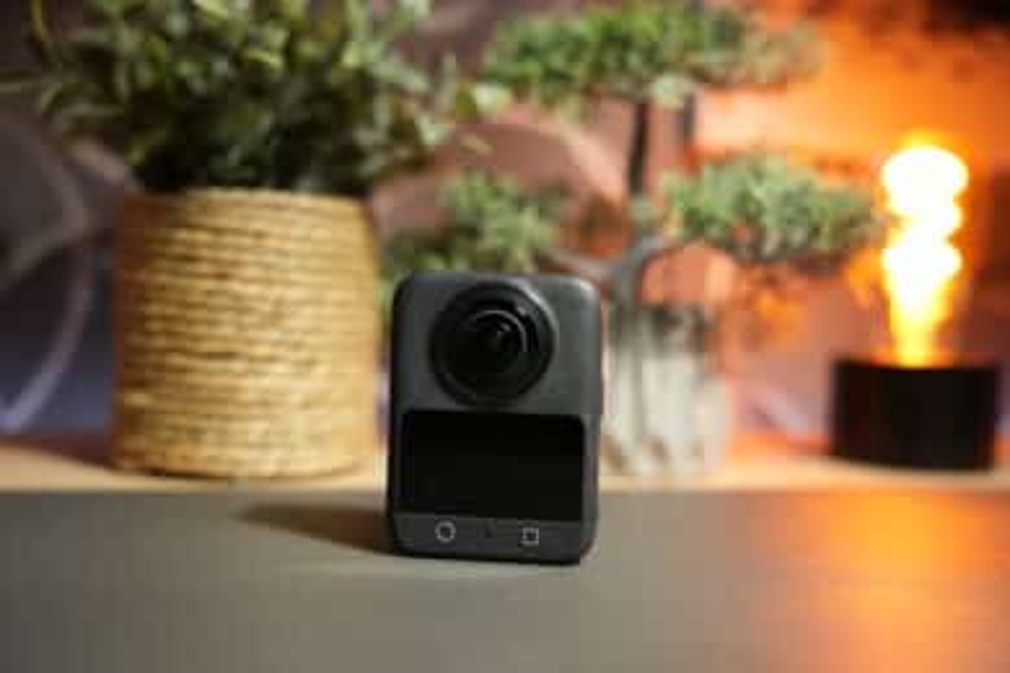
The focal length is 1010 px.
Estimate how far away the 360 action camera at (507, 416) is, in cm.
29.4
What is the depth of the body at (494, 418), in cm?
29.4
